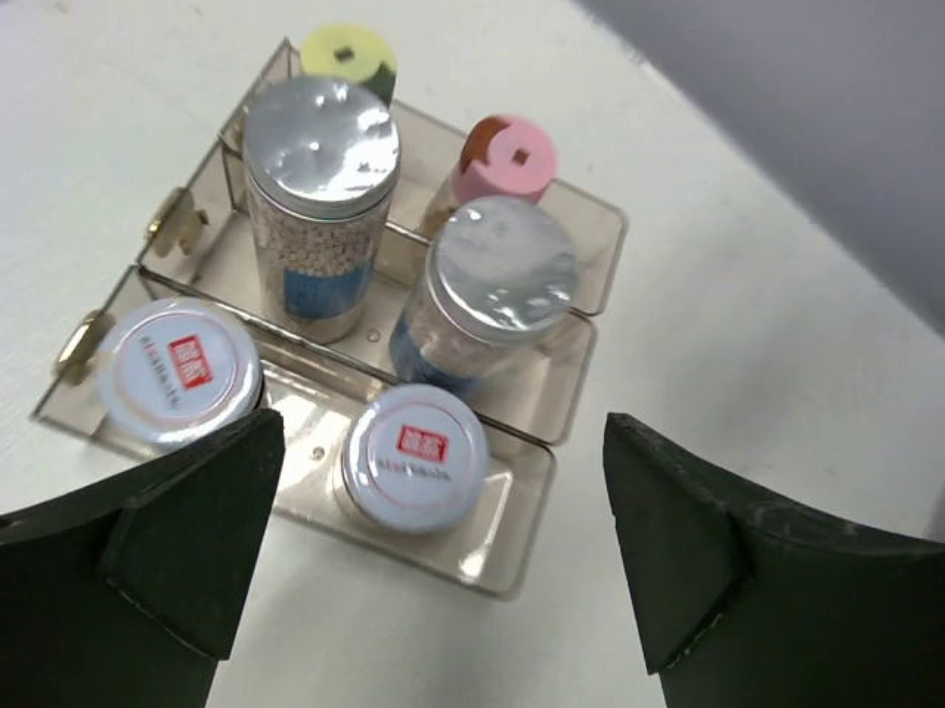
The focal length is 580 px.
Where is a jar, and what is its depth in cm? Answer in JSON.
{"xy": [322, 143], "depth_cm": 21.2}
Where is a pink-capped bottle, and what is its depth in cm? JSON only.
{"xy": [507, 155], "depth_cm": 28.5}
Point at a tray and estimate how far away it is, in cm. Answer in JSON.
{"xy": [316, 390], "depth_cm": 33.7}
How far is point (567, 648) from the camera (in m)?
0.331
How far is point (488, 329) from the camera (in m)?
0.213
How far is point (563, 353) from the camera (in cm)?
36.2
